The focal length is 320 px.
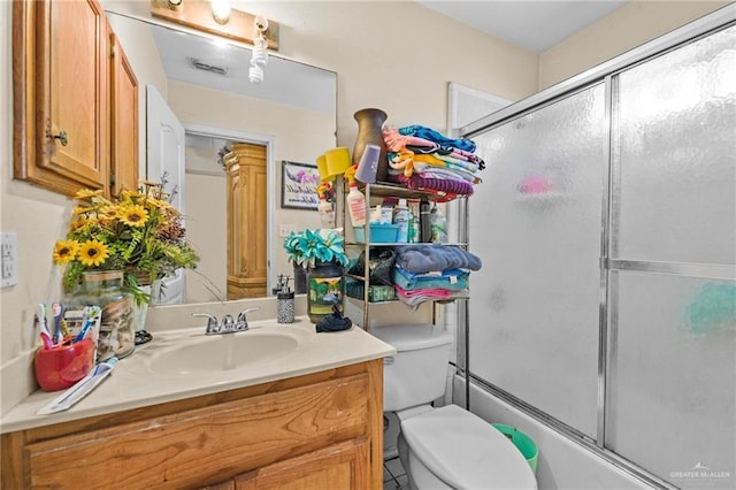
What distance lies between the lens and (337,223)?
149cm

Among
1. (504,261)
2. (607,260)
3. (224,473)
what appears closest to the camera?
(224,473)

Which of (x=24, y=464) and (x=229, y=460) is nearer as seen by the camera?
(x=24, y=464)

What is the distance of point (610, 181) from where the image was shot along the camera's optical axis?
50.2 inches

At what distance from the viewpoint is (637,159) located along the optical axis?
1199 mm

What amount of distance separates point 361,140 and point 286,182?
0.37m

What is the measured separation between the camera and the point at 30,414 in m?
0.61

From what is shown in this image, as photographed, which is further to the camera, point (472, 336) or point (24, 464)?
point (472, 336)

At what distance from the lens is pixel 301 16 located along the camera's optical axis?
142 centimetres

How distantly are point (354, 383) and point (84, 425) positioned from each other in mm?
607

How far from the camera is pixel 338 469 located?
2.93ft

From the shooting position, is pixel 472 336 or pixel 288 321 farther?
pixel 472 336

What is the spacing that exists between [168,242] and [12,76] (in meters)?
0.55

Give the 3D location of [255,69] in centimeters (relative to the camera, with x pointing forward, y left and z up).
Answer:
(129, 45, 71)

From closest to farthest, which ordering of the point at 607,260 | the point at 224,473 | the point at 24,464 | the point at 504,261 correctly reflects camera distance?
the point at 24,464, the point at 224,473, the point at 607,260, the point at 504,261

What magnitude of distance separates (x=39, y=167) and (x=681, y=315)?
187 cm

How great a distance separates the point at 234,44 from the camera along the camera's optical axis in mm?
1274

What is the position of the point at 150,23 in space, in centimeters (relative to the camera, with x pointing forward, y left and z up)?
(116, 79, 81)

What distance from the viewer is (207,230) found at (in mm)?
1245

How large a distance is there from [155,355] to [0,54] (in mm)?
770

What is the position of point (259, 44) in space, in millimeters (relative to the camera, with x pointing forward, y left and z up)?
(1281, 438, 808)

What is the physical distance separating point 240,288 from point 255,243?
0.19m

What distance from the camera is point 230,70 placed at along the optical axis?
127cm
